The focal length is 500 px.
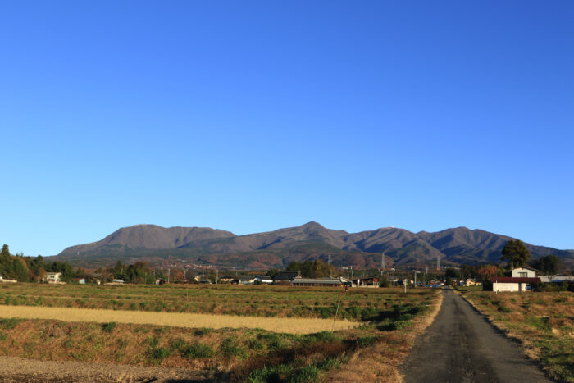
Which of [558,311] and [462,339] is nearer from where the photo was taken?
[462,339]

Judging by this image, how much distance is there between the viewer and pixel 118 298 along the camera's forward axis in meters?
73.6

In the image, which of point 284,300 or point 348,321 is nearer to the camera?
point 348,321

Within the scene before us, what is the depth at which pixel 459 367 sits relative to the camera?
18.5 meters

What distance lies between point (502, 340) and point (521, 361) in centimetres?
703

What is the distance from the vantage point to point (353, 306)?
62625 mm

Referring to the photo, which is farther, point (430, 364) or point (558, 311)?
point (558, 311)

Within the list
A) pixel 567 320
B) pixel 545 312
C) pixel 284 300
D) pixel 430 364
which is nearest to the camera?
pixel 430 364

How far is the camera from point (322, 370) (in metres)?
16.2

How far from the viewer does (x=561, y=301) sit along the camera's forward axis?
244ft

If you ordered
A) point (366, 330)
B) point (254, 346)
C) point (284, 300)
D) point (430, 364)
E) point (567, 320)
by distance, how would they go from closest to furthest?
point (430, 364) → point (254, 346) → point (366, 330) → point (567, 320) → point (284, 300)

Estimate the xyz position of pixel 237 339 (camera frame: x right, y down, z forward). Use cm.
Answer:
(-269, 799, 2702)

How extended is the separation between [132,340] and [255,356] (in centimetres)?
799

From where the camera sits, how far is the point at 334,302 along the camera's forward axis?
71000 millimetres

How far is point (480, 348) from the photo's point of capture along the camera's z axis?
23.8 meters

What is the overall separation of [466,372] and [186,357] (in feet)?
47.0

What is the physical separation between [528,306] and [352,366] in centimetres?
5127

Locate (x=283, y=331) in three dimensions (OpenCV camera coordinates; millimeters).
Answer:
(-250, 9505, 33812)

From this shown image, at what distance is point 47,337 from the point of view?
3034 centimetres

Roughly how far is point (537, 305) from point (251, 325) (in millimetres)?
41246

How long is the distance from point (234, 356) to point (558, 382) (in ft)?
48.3

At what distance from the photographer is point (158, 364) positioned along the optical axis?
83.8 feet

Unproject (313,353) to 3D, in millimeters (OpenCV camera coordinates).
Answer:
(1104, 6724, 20656)
